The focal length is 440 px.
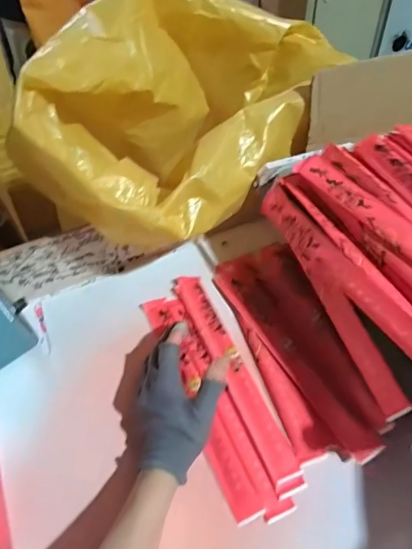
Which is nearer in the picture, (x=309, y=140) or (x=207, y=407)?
(x=207, y=407)

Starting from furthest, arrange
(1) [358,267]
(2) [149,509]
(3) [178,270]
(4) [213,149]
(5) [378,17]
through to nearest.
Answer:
(5) [378,17] > (3) [178,270] > (4) [213,149] > (1) [358,267] > (2) [149,509]

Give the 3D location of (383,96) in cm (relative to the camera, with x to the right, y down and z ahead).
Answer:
(22.6, -22.7, 55.7)

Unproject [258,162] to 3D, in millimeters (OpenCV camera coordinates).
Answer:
(63, -134, 524)

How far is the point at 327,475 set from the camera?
427mm

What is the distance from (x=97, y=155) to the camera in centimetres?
50.2

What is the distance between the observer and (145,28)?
0.55m

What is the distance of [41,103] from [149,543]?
1.429 ft

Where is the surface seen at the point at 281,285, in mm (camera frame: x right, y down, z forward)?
(94, 14, 548)

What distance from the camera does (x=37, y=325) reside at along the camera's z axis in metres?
0.56

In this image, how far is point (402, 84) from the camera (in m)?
0.56

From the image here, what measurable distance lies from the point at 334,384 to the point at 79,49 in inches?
17.66

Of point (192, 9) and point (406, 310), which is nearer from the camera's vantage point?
point (406, 310)

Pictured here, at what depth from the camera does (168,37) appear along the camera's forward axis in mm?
612

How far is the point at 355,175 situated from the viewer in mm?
461

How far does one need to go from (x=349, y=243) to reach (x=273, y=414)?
0.20 m

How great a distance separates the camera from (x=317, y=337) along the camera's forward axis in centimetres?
49.8

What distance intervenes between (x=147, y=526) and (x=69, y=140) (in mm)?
390

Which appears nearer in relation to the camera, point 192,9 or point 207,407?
point 207,407

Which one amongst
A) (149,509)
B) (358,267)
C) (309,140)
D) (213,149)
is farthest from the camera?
(309,140)

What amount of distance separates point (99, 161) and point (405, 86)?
40.0cm

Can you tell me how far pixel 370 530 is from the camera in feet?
1.33

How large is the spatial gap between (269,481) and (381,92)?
47.9 centimetres
